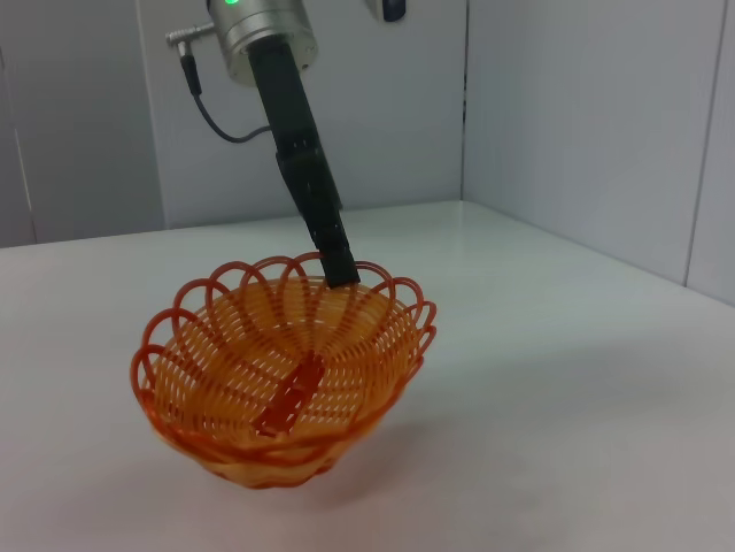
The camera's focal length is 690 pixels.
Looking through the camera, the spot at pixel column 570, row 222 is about 762 mm away.
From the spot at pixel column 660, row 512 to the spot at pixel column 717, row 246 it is 327 mm.
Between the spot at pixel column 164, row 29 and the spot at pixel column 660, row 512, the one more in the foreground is the spot at pixel column 660, row 512.
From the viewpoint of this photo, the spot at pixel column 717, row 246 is 589 mm away.
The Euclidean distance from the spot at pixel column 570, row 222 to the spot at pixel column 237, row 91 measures 414 mm.
